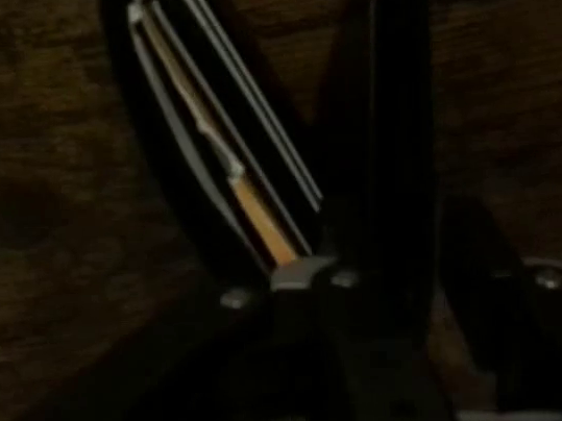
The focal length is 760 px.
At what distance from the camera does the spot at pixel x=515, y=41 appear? Roughly 0.230 m.
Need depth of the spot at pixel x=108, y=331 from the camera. Roughly 0.280 m.
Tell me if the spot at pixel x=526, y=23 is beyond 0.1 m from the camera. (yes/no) Yes.
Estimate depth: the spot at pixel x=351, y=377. Roughly 0.095 m.
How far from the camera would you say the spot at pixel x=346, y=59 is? Roughly 0.236 m.
